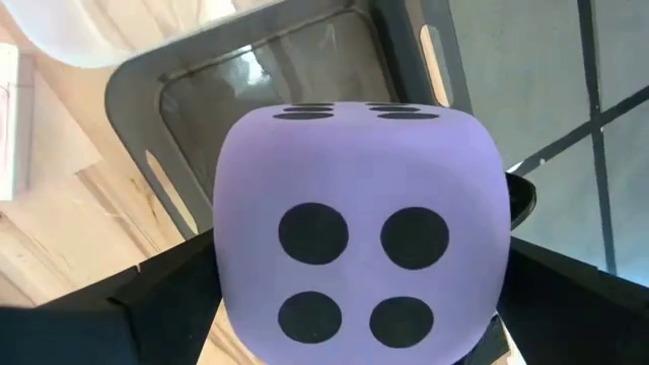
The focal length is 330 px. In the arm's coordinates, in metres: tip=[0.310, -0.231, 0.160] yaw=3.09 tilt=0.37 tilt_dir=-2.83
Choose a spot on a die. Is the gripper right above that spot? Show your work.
Die: pixel (361, 196)
Where the gripper would land: (356, 240)
Error right in the image ≈ -0.010 m
Error up in the image ≈ 0.023 m
Image right, in the arm's axes = (cos(yaw), sin(yaw)) = (cos(3.09), sin(3.09)) = (-0.999, 0.052)
Image up, in the arm's axes = (-sin(yaw), cos(yaw)) = (-0.052, -0.999)
Move = error right * image right + error up * image up = -0.010 * (-0.999, 0.052) + 0.023 * (-0.052, -0.999) = (0.009, -0.023) m
Target = tip + move = (0.310, -0.231) + (0.009, -0.023) = (0.319, -0.254) m
Distance to move = sqrt(0.009^2 + (-0.023)^2) = 0.025 m
Lined up (within 0.02 m)? 0.025 >= 0.02, so no
